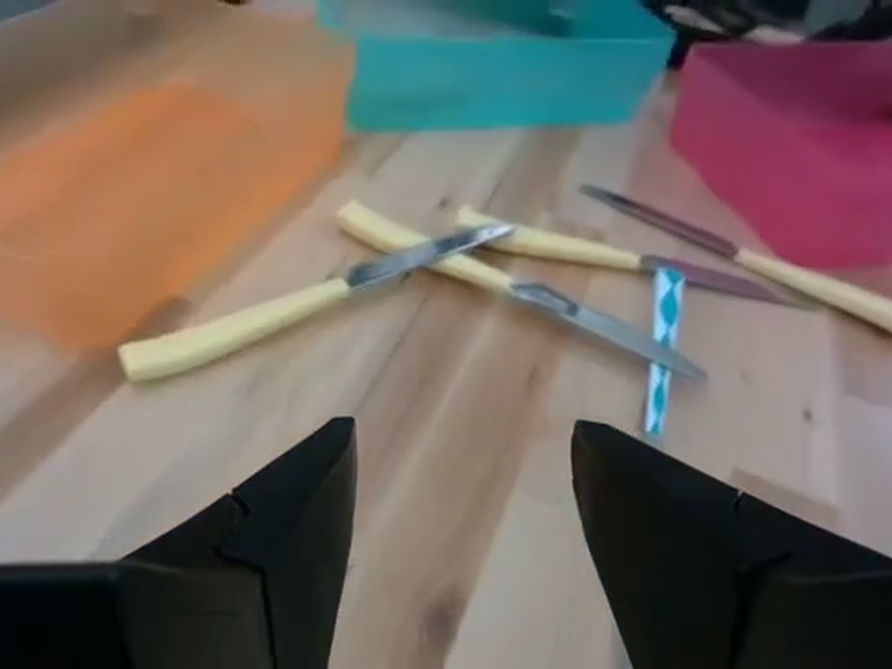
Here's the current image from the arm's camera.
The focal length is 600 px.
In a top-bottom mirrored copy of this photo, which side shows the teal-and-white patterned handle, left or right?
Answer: right
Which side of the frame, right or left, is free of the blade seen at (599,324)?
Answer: left
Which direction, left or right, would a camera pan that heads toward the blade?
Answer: right
